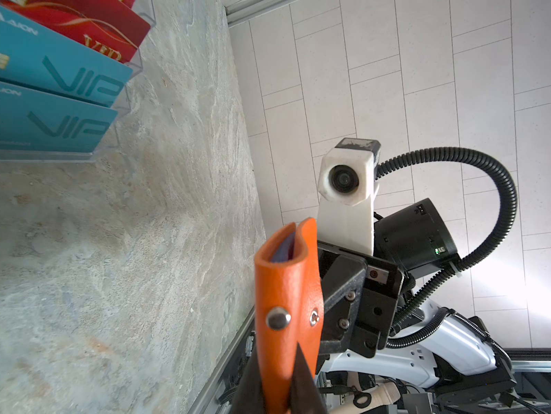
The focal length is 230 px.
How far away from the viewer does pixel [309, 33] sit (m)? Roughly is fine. 0.69
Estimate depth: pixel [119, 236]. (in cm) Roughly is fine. 23
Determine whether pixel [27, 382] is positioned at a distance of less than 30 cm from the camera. Yes.
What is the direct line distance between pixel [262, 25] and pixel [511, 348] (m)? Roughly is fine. 1.14
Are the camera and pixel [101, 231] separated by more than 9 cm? Yes.
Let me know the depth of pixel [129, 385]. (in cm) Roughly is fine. 21
